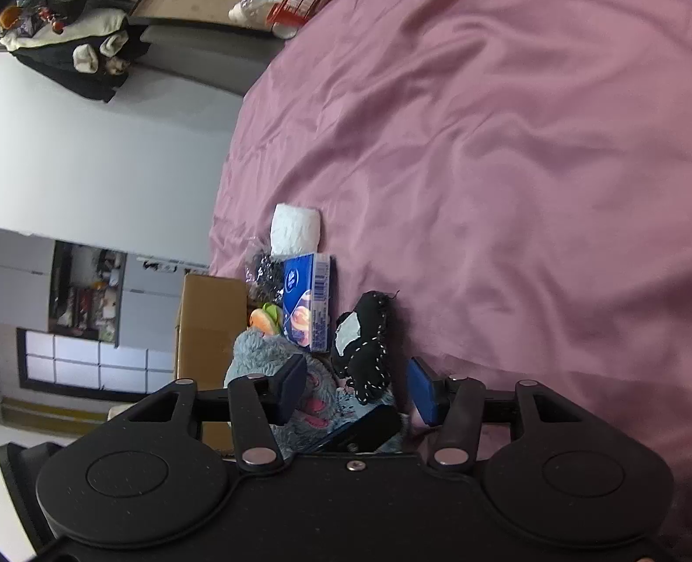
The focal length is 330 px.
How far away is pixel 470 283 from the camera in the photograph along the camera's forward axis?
0.479 feet

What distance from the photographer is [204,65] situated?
119.7cm

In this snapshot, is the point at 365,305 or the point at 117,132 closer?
the point at 365,305

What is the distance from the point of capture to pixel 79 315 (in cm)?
222.6

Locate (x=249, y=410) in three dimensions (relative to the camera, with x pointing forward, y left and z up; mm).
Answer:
(74, 24, -32)

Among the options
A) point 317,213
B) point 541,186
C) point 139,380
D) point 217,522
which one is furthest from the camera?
point 139,380

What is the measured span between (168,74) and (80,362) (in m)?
2.64

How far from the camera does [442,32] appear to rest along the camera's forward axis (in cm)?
16.4

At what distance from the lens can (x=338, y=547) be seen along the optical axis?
35 mm

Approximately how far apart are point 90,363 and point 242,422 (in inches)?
133.46

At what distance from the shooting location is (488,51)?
0.458 ft

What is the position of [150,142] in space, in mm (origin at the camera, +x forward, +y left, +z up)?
(1249, 935, 658)

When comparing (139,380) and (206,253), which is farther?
(139,380)

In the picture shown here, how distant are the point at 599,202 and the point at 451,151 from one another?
8.7cm

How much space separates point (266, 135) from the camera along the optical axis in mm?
448

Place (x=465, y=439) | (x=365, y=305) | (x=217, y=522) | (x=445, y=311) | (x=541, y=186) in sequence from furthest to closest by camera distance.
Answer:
1. (x=365, y=305)
2. (x=445, y=311)
3. (x=541, y=186)
4. (x=465, y=439)
5. (x=217, y=522)

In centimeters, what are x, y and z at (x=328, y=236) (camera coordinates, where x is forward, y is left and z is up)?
(25.2, 1.3, 3.4)

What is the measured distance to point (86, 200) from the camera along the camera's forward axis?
110.4cm

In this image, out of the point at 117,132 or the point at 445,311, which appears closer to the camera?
the point at 445,311

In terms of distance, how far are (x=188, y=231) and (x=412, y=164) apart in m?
1.49

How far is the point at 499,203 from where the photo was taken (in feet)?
0.45

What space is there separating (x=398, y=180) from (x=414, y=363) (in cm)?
12.1

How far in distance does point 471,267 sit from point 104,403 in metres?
3.49
